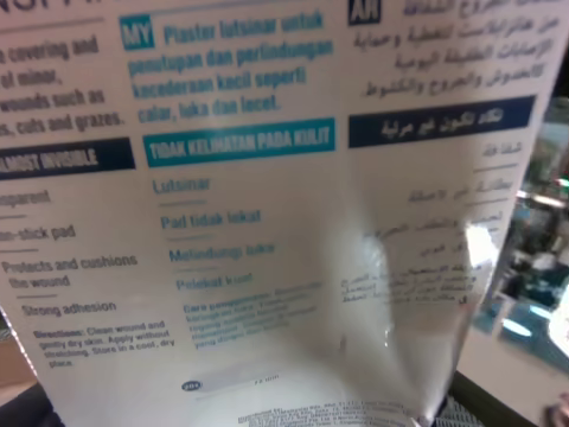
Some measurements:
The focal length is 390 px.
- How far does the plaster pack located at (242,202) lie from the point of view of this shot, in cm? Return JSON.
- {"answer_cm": 4.9}
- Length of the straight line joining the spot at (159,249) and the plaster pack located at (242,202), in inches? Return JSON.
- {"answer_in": 0.5}
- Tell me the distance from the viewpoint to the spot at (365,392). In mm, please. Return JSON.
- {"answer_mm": 69}
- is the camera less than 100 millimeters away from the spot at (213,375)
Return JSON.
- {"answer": true}
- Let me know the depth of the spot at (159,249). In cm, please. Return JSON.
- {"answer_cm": 5.1}
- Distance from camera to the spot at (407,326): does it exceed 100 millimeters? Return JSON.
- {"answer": false}
